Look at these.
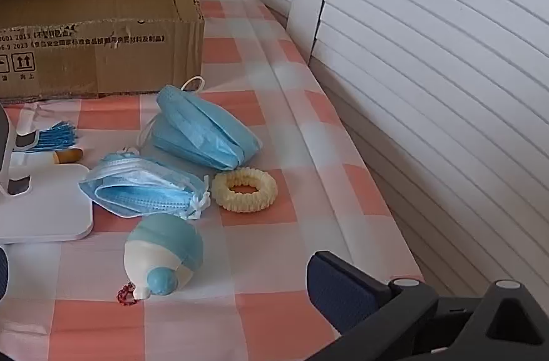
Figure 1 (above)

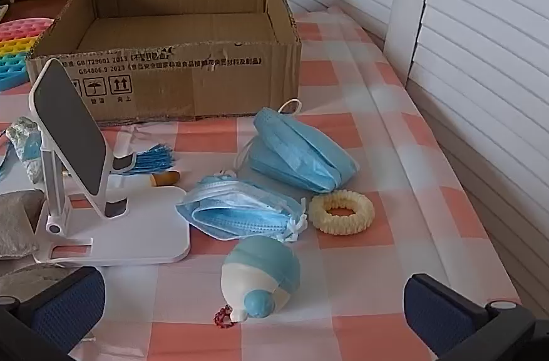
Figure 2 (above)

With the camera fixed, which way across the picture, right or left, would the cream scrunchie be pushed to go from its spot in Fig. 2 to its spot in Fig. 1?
left
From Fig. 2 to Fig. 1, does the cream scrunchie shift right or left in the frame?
left
